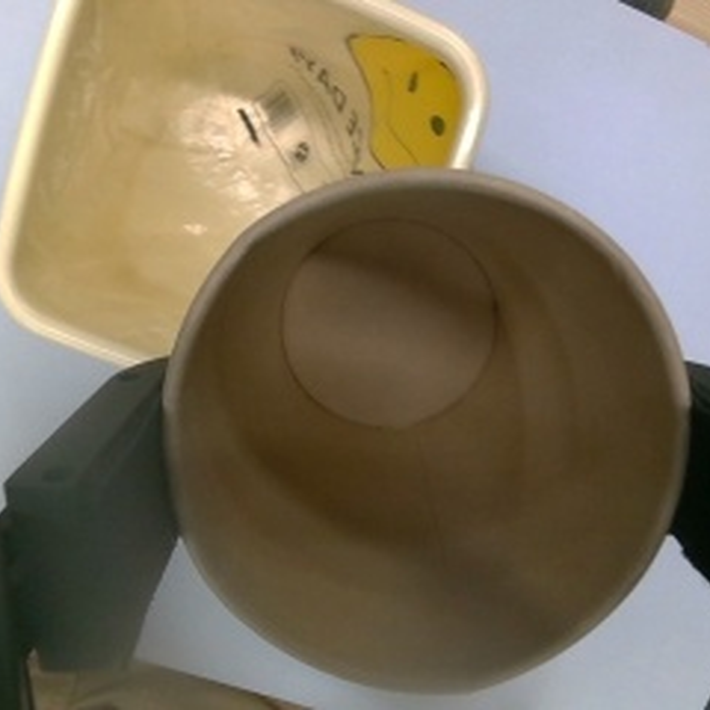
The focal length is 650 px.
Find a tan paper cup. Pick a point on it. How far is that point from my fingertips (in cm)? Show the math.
Where the fingertips would meet: at (410, 392), depth ≈ 11.2 cm
Tan paper cup: at (427, 380), depth ≈ 17.8 cm
Forward = object depth - fingertip depth = 17.8 - 11.2 = 6.6 cm
Right of the fingertips ≈ 1.0 cm
Down from the fingertips ≈ 0.1 cm
Total distance = √(forward² + right² + down²) = √(6.6² + 1.0² + 0.1²) = 6.7 cm
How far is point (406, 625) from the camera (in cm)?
10.3
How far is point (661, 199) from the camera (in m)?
0.397
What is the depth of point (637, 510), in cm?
9.2
